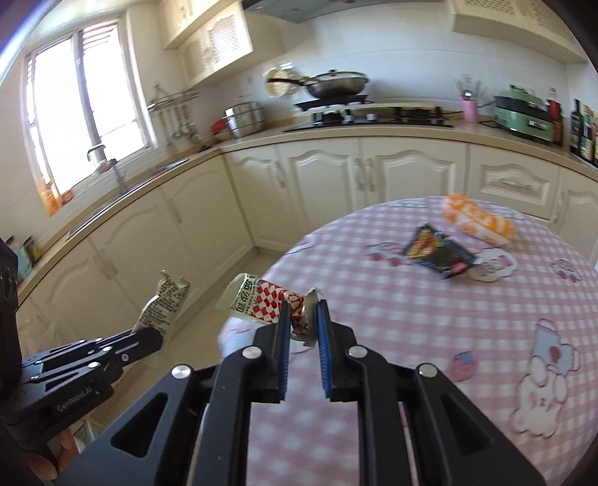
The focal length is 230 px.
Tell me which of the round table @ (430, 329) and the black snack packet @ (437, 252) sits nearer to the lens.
the round table
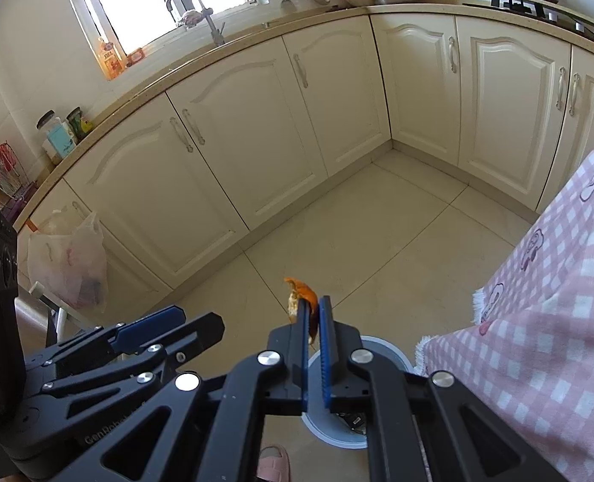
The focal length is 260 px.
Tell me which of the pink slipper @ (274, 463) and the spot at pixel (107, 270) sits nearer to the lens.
the pink slipper @ (274, 463)
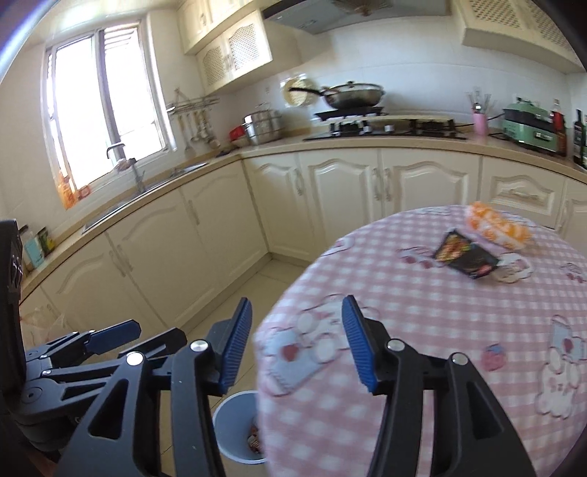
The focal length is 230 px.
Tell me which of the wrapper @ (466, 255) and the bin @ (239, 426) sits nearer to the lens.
the wrapper
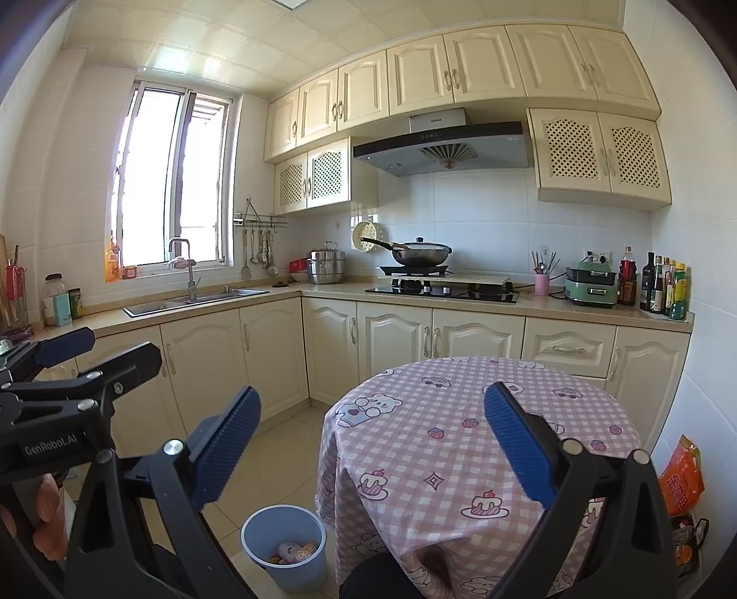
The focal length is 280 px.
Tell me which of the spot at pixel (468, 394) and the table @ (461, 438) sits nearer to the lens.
the table @ (461, 438)
